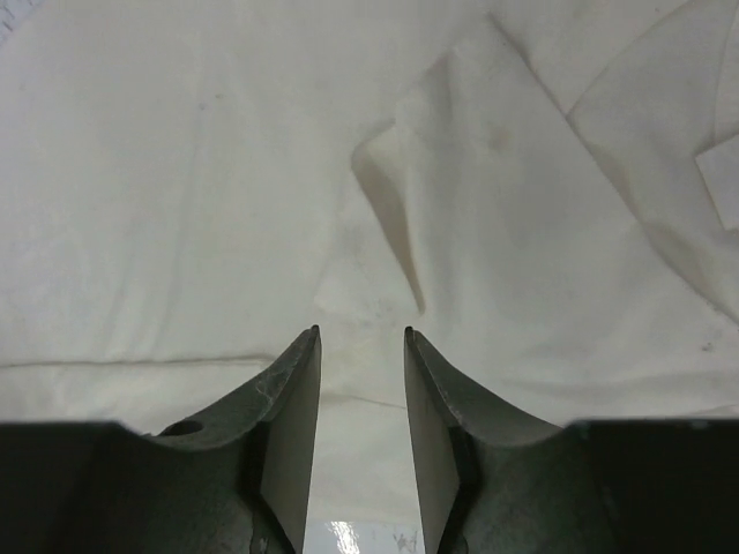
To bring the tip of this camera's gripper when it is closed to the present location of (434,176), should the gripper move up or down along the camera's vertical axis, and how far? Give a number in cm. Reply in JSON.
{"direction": "up", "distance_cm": 6.8}

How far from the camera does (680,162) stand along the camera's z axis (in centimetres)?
17.2

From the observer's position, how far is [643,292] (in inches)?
7.39

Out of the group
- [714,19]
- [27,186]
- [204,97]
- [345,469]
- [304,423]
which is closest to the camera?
[304,423]

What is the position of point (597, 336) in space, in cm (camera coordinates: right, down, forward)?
(10.2, 2.6, 19.9)

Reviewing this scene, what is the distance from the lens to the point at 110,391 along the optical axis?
34.4cm

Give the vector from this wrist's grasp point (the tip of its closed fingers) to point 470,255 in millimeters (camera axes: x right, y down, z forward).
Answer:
(50, -31, 64)

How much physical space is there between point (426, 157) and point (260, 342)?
0.484 ft

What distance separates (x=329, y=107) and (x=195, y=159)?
9.1cm

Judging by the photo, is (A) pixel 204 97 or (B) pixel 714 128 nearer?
(B) pixel 714 128

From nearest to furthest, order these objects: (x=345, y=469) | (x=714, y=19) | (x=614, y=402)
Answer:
1. (x=714, y=19)
2. (x=614, y=402)
3. (x=345, y=469)

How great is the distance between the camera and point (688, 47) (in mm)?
163

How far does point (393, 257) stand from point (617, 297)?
10.2cm

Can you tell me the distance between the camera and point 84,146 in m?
0.294

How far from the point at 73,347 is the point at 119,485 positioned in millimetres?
379

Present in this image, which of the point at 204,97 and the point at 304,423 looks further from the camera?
the point at 204,97

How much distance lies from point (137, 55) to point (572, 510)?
308 millimetres

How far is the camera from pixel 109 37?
0.870 ft

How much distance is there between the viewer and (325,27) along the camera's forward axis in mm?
214

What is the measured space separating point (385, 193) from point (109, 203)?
195mm

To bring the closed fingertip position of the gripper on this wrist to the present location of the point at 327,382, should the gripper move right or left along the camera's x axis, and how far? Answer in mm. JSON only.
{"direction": "left", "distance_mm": 21}

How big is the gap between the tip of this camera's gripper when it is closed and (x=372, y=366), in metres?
0.103

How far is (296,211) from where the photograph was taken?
24.3cm

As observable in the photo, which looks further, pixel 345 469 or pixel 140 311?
pixel 140 311

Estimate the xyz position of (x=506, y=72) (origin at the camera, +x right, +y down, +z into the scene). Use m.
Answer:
(0.058, -0.087, 0.188)

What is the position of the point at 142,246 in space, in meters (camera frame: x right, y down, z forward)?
(-0.147, -0.021, 0.294)

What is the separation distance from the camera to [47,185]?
31.7cm
